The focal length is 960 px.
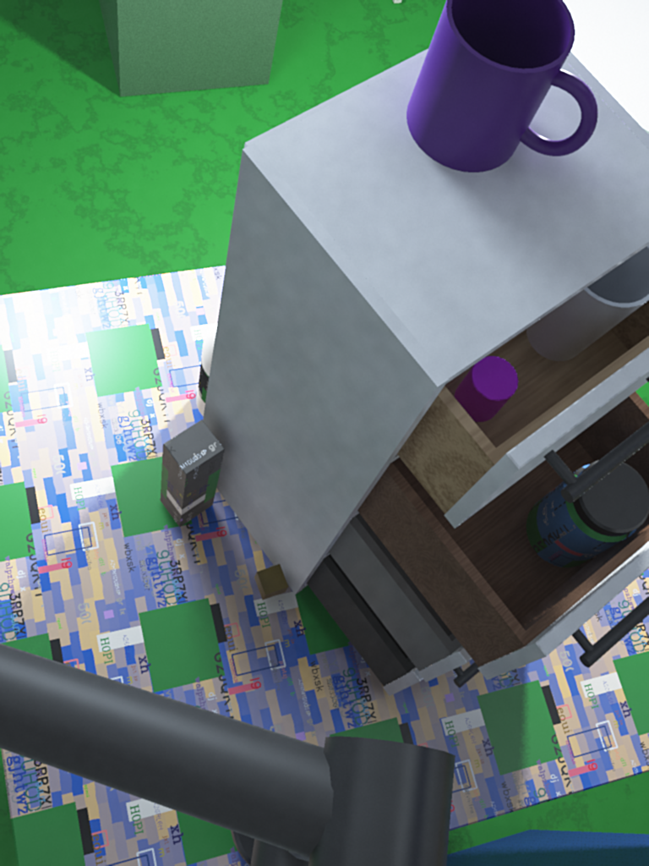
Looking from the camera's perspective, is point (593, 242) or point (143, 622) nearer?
point (593, 242)

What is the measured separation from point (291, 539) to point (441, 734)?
0.946ft

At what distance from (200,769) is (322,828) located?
0.274 feet

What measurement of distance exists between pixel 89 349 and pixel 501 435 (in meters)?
0.616

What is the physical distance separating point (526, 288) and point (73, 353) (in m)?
0.701

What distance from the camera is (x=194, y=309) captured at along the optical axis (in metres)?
1.203

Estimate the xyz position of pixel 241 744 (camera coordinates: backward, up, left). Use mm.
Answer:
(-604, -196, 52)

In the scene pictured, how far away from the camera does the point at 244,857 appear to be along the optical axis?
3.135 ft

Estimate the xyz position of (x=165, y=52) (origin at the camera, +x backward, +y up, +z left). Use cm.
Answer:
(-217.7, 86.3, 36.1)

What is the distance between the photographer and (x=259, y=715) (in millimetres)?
1038

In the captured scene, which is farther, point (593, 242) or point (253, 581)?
point (253, 581)

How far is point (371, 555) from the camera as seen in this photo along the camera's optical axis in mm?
862

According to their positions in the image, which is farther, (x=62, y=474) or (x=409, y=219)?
(x=62, y=474)

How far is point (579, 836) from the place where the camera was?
5.111 ft

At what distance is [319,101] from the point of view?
2377 mm

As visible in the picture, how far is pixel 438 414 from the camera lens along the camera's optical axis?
2.018ft

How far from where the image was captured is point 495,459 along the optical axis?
0.592 m
